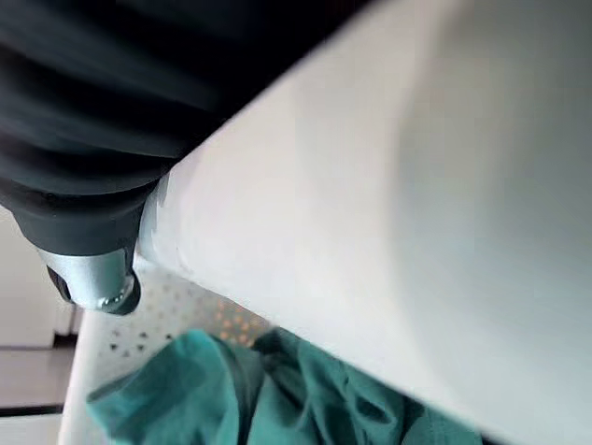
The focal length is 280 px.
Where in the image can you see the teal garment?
(276, 390)

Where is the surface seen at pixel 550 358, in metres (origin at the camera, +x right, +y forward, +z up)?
(0.025, 0.028, -0.013)

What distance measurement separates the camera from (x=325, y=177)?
0.04 m

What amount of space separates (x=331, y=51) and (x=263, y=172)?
0.02 m

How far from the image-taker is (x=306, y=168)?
0.144ft

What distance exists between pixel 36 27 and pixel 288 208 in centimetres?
4.9

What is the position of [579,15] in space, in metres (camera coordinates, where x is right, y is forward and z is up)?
(0.026, 0.026, 0.019)

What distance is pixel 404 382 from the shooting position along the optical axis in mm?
38

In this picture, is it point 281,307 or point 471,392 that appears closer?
point 471,392

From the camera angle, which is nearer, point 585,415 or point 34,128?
point 585,415

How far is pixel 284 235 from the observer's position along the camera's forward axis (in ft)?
0.17

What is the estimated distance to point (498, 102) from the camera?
30mm

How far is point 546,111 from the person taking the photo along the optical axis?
0.093 ft

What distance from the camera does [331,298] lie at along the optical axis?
0.05 metres

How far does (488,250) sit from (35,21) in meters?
0.07

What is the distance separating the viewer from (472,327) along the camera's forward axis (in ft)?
0.11
